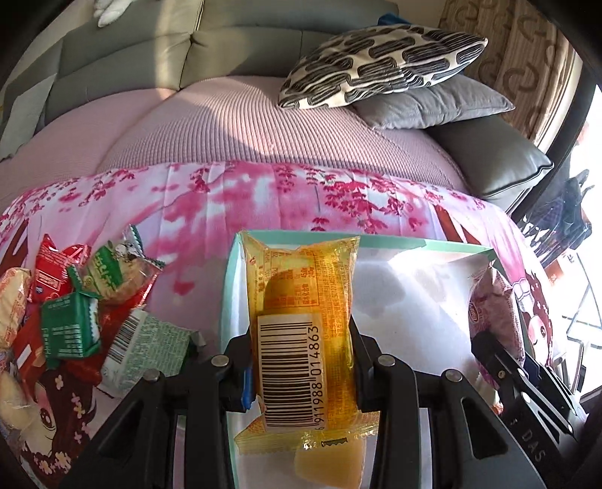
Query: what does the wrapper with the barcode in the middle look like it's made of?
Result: It looks like thin, partly see-through plastic film.
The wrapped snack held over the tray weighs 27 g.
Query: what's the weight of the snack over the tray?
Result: 27 g
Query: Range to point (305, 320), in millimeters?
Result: 83
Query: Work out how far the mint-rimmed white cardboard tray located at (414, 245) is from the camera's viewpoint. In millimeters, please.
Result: 195
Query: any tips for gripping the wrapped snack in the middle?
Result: Grip it lightly around the middle so the contents don't get crushed.
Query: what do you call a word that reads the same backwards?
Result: It's called a palindrome.
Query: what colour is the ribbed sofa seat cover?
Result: It's a dusty pink.
